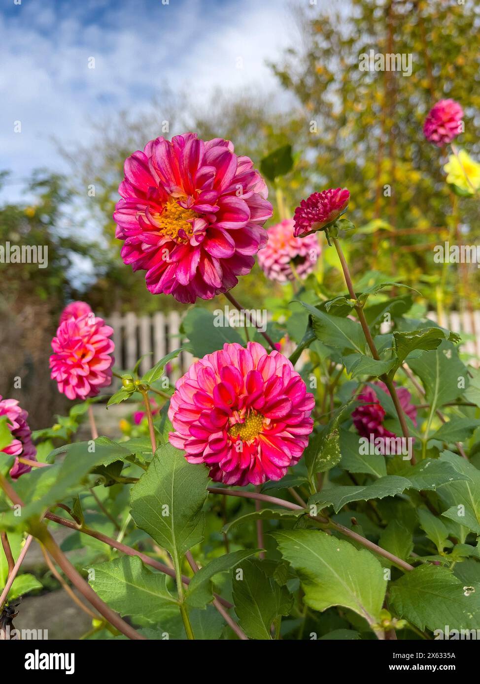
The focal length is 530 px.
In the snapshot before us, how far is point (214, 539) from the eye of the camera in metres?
1.18

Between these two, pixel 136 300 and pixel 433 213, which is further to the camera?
pixel 136 300

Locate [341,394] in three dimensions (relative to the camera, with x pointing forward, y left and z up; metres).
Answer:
(0.84, -0.16, -0.08)

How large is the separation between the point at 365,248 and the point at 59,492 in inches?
101

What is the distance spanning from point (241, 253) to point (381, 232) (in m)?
1.97

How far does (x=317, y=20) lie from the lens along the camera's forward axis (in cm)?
541

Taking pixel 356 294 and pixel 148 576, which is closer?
pixel 148 576

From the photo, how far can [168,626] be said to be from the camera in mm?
656

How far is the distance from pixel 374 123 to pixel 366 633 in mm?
4955

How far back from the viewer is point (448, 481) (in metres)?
0.45

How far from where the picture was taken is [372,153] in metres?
5.38

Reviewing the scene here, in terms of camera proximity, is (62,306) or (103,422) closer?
(103,422)

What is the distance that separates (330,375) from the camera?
2.95 ft

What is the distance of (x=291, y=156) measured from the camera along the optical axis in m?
1.07

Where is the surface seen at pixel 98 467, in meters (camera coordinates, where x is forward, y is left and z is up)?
(0.52, 0.14, -0.12)

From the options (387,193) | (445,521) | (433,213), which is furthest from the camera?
(433,213)

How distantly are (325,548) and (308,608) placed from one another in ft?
0.93

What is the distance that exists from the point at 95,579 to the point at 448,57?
497 cm

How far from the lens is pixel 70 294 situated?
6.61 meters

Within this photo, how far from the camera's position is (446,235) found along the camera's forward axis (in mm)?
3332

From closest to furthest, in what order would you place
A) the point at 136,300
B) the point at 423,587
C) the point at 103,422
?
1. the point at 423,587
2. the point at 103,422
3. the point at 136,300

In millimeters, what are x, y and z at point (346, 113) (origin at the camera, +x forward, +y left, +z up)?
(4828, -977, 2097)

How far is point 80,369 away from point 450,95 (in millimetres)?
4450
